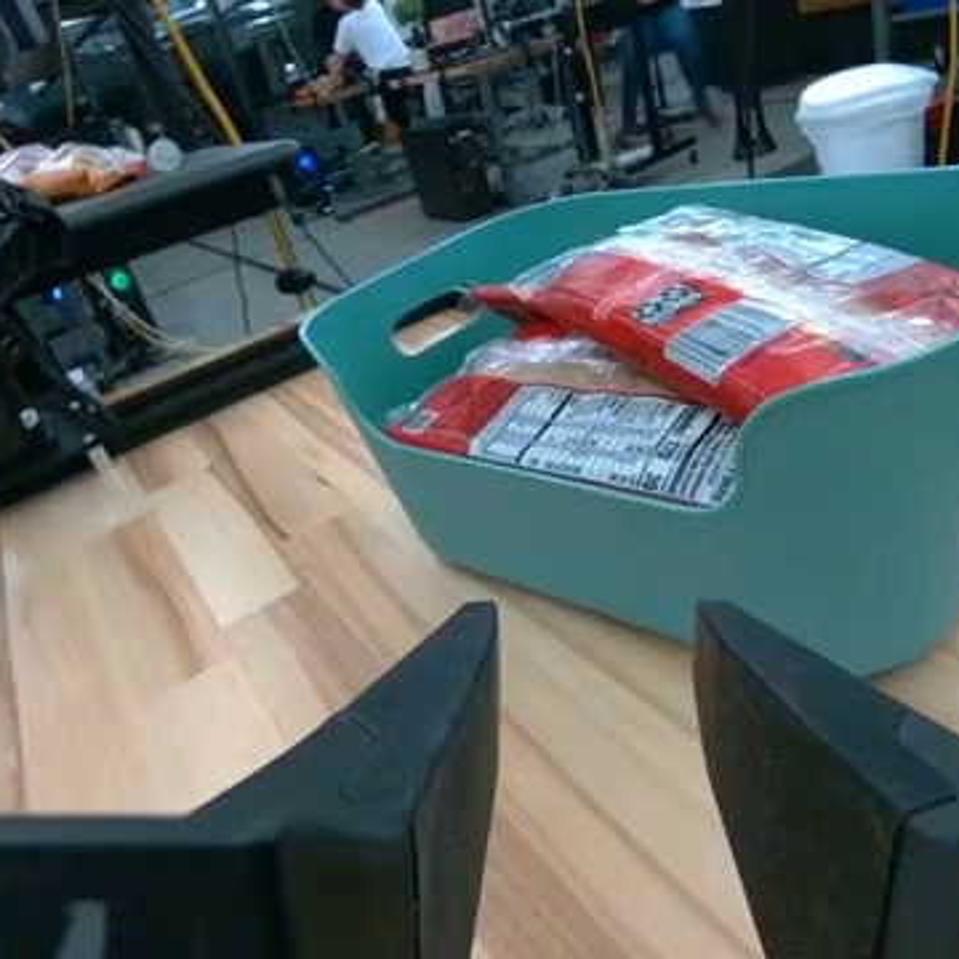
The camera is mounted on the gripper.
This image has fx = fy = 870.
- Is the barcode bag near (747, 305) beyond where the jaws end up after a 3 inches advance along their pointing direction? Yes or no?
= yes
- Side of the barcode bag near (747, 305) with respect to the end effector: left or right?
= right
